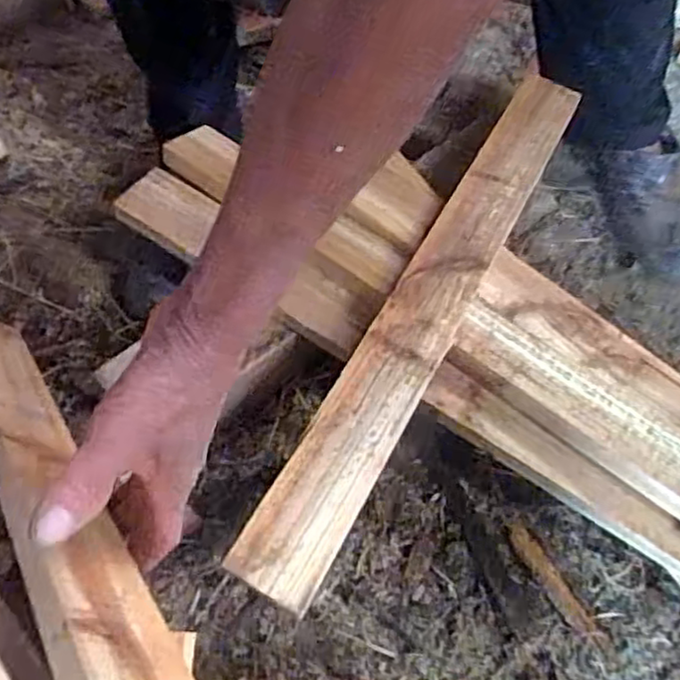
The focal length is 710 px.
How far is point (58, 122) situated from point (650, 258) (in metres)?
0.60

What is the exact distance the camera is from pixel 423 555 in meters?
0.51

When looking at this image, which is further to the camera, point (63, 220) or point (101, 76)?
point (101, 76)

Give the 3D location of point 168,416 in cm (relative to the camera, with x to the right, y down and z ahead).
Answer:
(-7.5, 3.3, 30.7)

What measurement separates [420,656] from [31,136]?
619mm

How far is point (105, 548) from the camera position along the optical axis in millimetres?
353

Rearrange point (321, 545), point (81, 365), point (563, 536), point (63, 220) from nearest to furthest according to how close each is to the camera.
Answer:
1. point (321, 545)
2. point (563, 536)
3. point (81, 365)
4. point (63, 220)

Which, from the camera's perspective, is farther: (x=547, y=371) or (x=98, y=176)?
(x=98, y=176)

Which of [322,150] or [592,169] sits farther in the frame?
[592,169]

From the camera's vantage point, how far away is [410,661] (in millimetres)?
470

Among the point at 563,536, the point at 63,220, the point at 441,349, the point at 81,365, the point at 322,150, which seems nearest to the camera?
the point at 322,150

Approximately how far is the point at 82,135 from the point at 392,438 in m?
0.50

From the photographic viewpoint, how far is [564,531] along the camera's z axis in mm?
527

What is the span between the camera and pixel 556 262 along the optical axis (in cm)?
65.0

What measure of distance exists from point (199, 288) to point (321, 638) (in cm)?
28.7

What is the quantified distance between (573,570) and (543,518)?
0.135 ft

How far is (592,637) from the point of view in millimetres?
492

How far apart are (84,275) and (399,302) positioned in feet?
1.00

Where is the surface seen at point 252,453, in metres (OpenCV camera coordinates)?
(-0.068, 0.089, 0.551)

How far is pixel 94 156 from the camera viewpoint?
71.1cm

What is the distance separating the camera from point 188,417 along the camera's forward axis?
12.43 inches

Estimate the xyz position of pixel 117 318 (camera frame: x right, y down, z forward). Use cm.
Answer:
(-18.9, -1.9, 60.0)

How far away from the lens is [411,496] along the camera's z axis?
535 millimetres
